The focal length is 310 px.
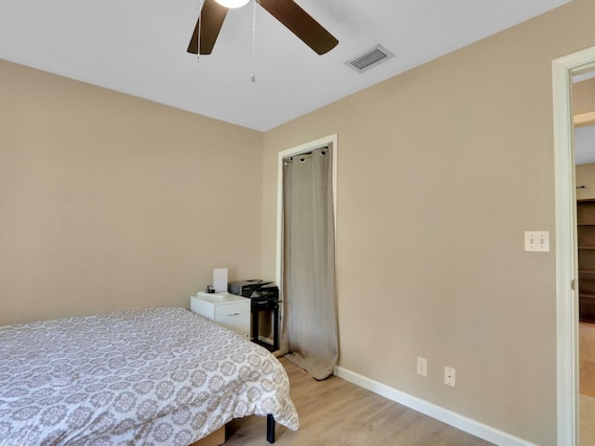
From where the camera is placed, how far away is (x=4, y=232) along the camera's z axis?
232 cm

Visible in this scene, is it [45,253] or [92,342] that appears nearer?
[92,342]

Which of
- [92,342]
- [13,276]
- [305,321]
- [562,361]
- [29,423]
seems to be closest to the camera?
[29,423]

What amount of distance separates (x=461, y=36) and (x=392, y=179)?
102cm

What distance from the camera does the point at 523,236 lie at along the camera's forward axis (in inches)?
70.8

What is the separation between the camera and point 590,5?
5.31 ft

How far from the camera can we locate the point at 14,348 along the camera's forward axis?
6.04 feet

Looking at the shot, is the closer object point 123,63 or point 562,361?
point 562,361

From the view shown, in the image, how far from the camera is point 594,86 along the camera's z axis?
223 centimetres

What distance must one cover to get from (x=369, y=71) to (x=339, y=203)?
1110mm

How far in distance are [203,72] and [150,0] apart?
0.77m

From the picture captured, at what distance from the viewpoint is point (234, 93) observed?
2823 millimetres

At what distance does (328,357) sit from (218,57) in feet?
8.60

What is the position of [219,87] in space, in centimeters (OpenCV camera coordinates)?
(-67, -118, 271)

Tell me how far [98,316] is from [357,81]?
2852 millimetres

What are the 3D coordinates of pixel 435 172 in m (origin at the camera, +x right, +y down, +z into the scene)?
(0.98, -0.36, 2.20)

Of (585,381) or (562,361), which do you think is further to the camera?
(585,381)

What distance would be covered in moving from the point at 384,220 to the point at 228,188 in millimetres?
1837

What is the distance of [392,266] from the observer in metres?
2.43

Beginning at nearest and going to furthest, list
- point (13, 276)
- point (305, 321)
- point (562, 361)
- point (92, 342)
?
1. point (562, 361)
2. point (92, 342)
3. point (13, 276)
4. point (305, 321)

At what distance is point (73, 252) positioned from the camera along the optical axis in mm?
2573

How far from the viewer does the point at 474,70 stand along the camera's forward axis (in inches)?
80.2

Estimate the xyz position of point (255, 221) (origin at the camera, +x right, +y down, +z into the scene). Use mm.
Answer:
(-506, -19, 3740)
